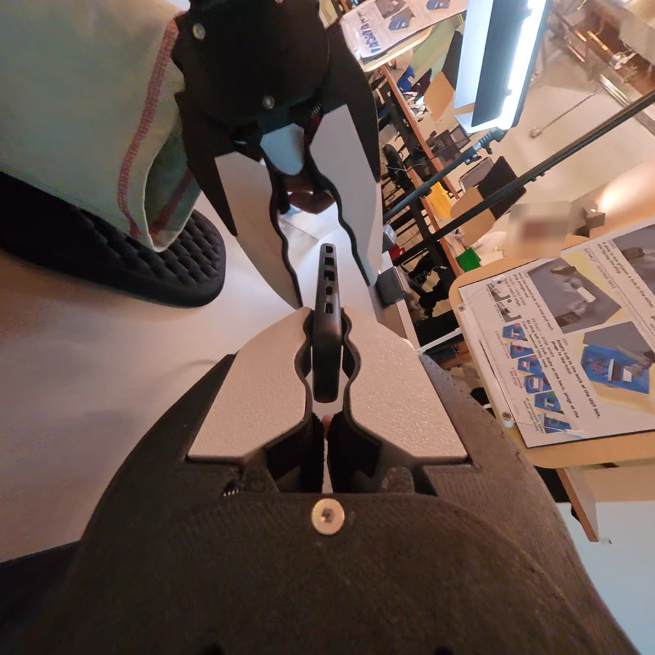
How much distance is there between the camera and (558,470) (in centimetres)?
125.5

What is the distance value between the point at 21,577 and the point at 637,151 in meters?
5.722

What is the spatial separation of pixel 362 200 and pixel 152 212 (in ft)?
0.583

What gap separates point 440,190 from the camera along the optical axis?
2.083m

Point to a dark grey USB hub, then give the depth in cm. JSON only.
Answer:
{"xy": [326, 347], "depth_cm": 10.3}

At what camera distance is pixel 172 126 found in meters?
0.171

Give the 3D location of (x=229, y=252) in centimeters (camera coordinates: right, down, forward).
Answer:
(-12.7, -9.6, 35.4)

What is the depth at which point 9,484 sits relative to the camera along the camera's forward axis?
156mm

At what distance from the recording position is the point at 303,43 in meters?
0.130

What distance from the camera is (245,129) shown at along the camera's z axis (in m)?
0.147

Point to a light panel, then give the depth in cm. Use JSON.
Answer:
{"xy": [496, 63], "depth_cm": 58.7}

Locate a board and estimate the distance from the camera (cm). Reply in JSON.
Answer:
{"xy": [567, 336], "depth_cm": 41.9}

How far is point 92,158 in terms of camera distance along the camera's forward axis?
172 millimetres

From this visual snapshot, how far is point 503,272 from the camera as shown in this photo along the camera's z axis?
0.495 meters

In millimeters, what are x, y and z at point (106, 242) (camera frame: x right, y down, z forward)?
(-184, -71, 229)

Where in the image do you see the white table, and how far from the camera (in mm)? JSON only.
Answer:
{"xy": [106, 390], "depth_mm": 206}

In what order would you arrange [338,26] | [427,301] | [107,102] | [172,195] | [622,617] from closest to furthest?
[338,26]
[107,102]
[172,195]
[427,301]
[622,617]

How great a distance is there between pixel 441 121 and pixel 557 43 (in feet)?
7.237

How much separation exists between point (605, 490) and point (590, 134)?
429.0cm

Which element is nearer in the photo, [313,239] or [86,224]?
[86,224]

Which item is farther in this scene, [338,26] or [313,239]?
[313,239]
